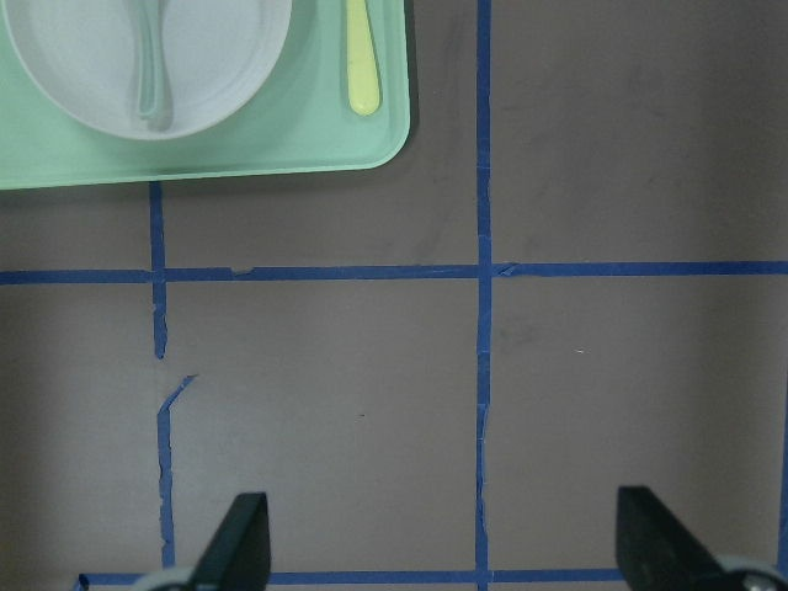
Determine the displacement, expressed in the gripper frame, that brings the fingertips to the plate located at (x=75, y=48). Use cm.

24.5 left, 20.9 up, 26.9 forward

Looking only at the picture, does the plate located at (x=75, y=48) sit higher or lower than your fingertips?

higher

